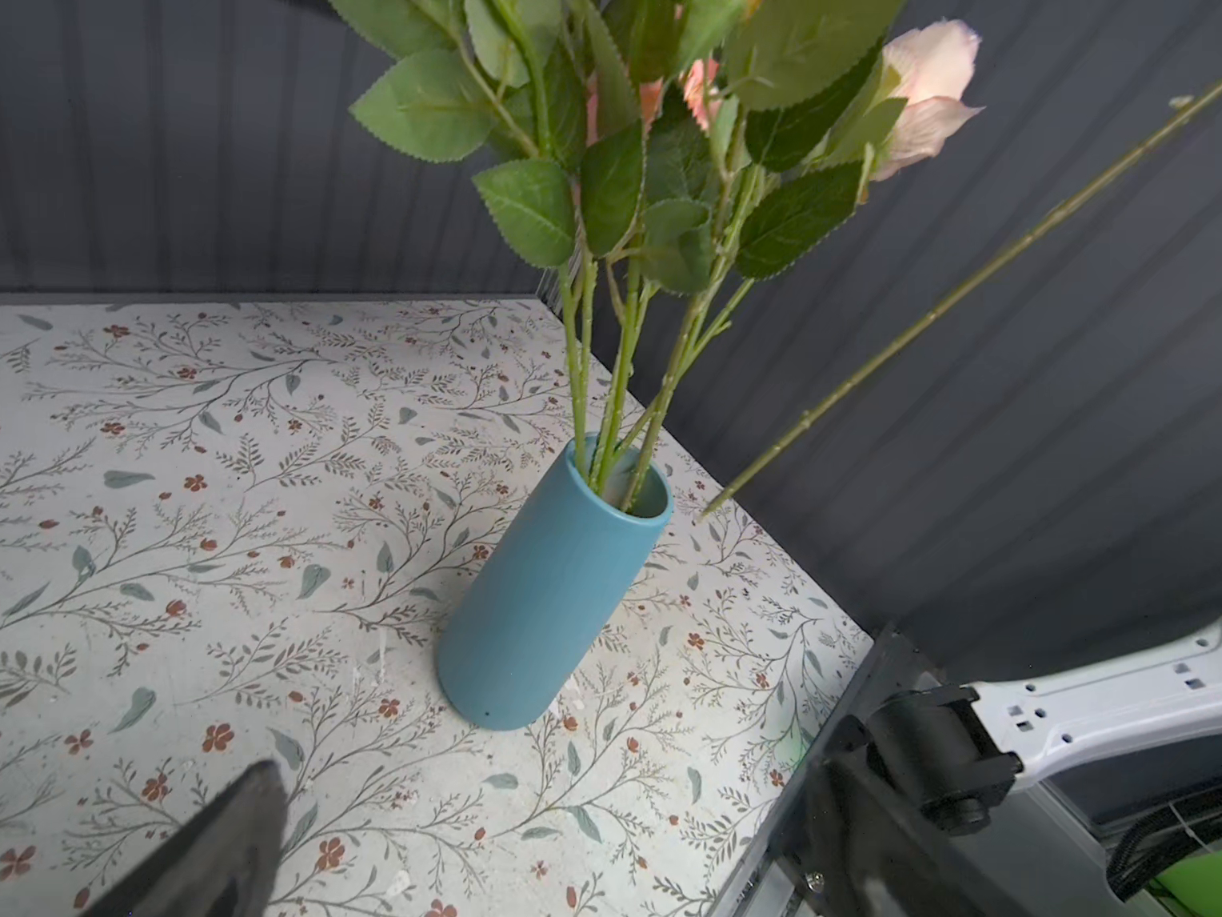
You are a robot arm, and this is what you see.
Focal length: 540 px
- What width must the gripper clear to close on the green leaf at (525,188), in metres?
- ~0.033 m
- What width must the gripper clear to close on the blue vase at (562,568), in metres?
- ~0.080 m
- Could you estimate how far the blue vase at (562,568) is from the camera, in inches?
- ~12.0 in
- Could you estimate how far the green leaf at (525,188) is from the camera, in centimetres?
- ~19.9 cm
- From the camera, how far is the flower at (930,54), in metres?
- ~0.288 m
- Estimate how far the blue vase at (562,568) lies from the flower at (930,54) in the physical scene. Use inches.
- ~12.8 in
